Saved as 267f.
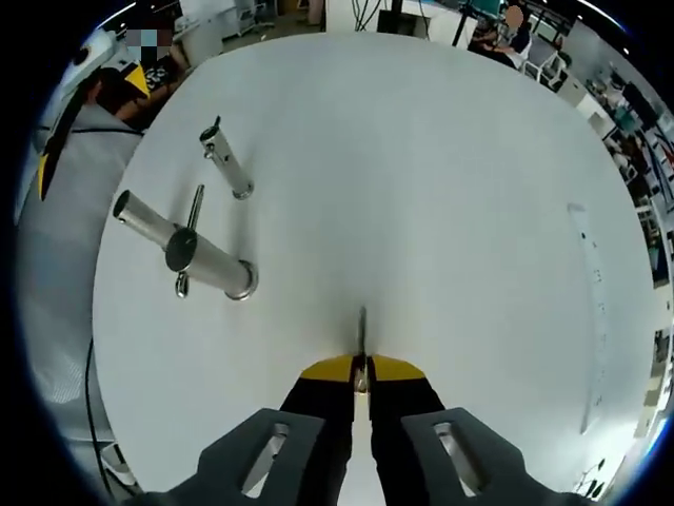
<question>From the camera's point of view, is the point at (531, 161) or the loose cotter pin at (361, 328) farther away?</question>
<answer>the point at (531, 161)</answer>
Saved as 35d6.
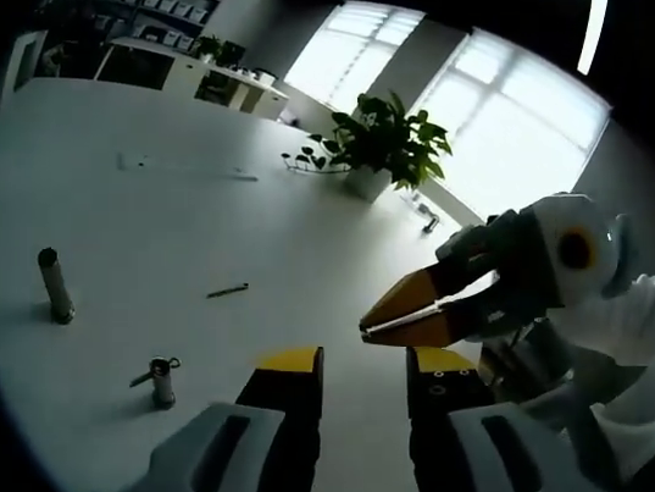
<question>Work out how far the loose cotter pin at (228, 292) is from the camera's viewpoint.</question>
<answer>27.0 cm</answer>
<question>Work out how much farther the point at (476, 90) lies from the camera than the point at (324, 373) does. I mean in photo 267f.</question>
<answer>13.2 cm</answer>
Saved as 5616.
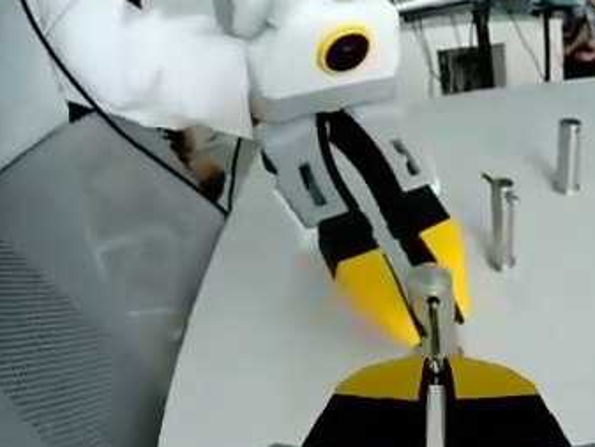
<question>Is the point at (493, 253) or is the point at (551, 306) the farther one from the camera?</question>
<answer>the point at (493, 253)</answer>
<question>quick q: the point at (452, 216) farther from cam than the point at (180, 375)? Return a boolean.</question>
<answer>true</answer>
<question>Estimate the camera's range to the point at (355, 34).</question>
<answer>15.1 cm</answer>
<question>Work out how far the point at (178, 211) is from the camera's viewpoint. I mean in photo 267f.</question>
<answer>14.7 cm</answer>
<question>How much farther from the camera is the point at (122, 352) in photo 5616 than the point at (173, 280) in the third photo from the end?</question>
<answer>11.8 cm</answer>
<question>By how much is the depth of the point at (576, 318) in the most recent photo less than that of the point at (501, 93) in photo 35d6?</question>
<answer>164.7 cm</answer>
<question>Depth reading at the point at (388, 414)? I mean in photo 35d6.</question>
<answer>23.7 cm</answer>
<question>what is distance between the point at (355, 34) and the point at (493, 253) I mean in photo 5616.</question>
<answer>16.1 cm</answer>
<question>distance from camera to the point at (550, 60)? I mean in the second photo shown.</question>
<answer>132.3 cm</answer>
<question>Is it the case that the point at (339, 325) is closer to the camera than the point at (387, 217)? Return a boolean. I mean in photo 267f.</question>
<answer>true</answer>
